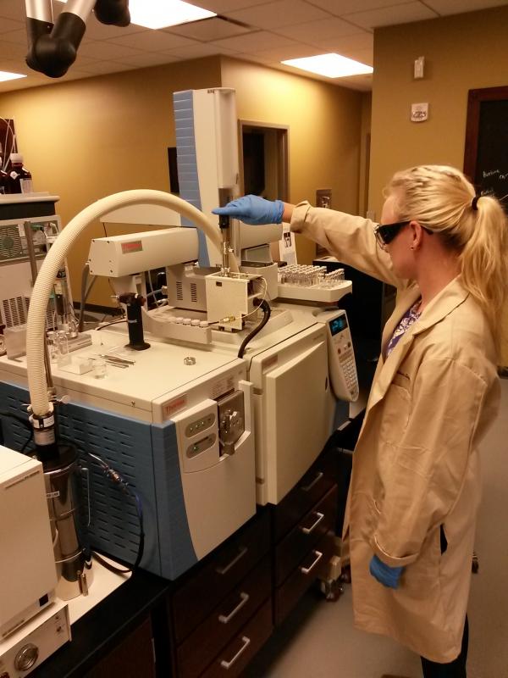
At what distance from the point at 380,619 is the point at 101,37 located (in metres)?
4.18

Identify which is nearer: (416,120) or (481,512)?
(481,512)

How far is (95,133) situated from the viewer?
5.68 m

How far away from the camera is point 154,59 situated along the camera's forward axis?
481cm

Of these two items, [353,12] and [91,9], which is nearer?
[91,9]

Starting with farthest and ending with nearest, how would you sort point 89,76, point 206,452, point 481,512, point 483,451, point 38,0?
1. point 89,76
2. point 483,451
3. point 481,512
4. point 206,452
5. point 38,0

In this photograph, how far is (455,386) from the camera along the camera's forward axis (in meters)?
1.13

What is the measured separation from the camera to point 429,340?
118 cm

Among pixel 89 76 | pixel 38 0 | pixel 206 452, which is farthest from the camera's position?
pixel 89 76

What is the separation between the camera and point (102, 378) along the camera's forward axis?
1261mm

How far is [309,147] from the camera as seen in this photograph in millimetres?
6191

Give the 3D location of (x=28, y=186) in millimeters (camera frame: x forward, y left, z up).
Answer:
(2430, 1026, 691)

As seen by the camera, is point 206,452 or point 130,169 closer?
point 206,452

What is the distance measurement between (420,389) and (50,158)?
6080 millimetres

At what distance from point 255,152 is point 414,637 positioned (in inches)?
207

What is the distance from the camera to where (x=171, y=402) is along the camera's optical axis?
1145mm

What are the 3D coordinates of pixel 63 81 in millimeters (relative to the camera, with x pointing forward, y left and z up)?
(5730, 2048, 2756)

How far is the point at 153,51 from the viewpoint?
4.49 meters

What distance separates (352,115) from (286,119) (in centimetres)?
183

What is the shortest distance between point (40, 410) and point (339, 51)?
4.74m

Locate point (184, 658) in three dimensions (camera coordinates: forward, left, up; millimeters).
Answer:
(1332, 172, -797)

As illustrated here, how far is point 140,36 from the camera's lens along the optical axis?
13.3 ft

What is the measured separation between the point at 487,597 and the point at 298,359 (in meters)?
1.35
